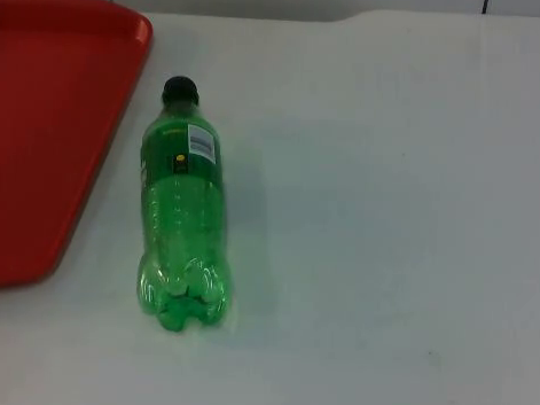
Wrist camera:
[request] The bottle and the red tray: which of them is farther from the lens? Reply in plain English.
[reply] I'd go with the red tray.
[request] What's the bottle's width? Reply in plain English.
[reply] It's about 0.058 meters across.
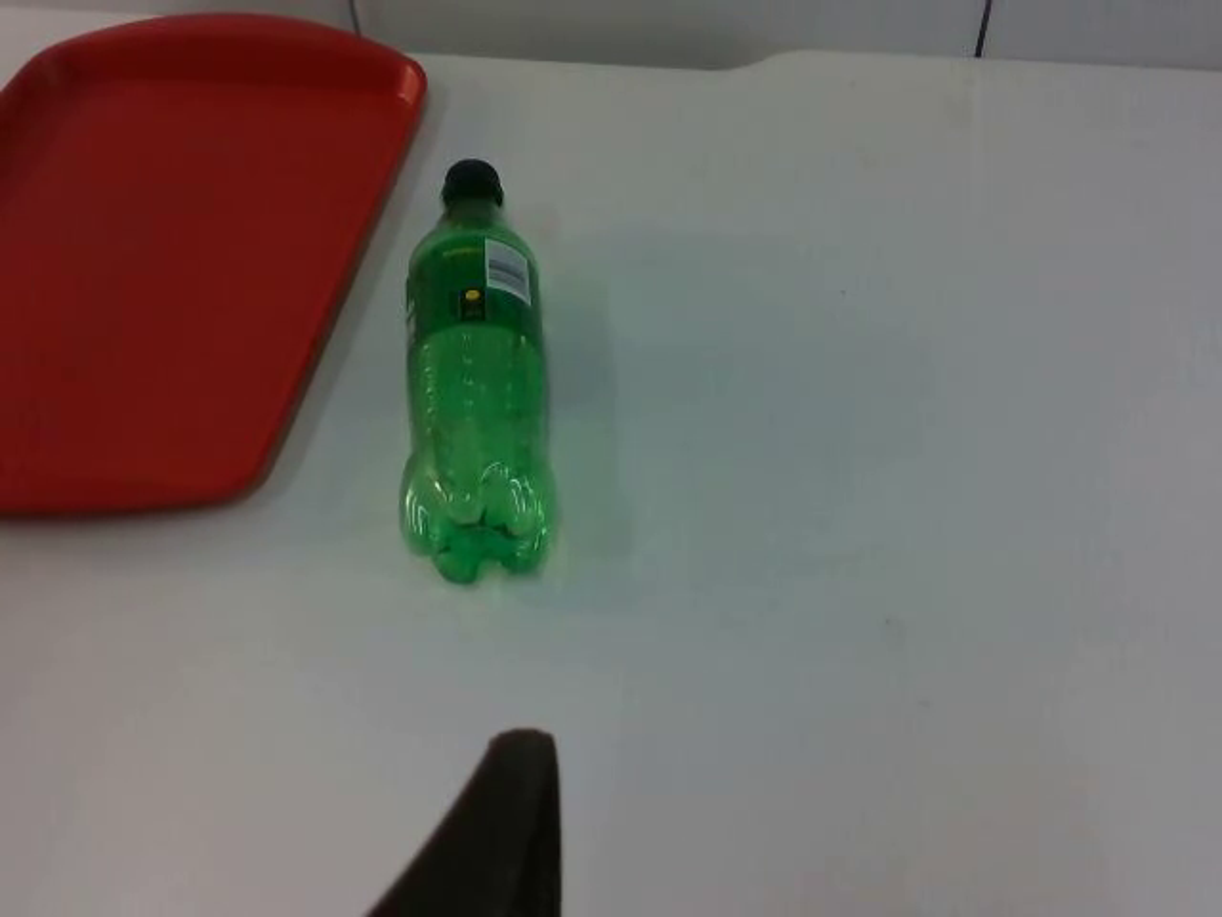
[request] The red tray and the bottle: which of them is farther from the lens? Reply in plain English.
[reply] I'd go with the red tray.
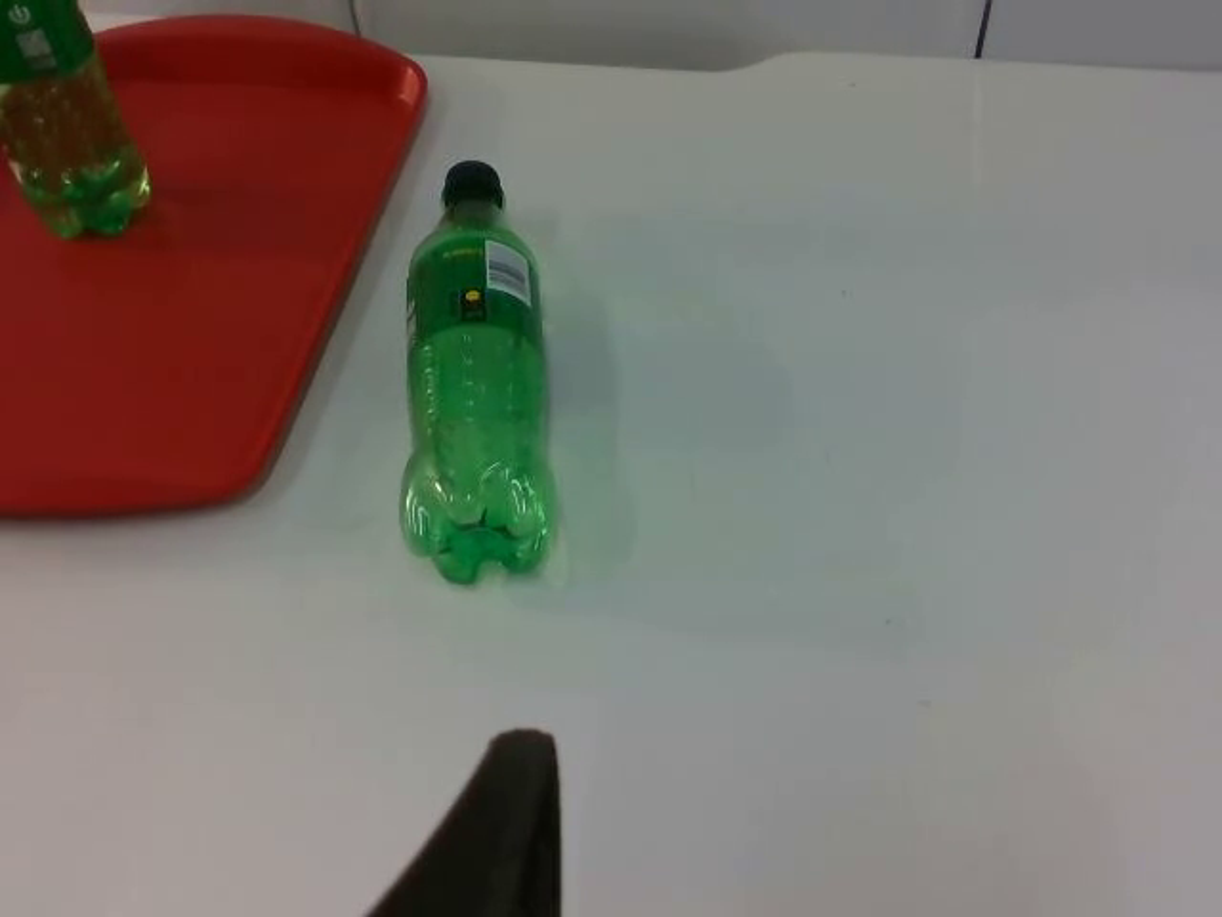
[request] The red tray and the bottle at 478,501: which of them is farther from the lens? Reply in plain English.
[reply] I'd go with the red tray.
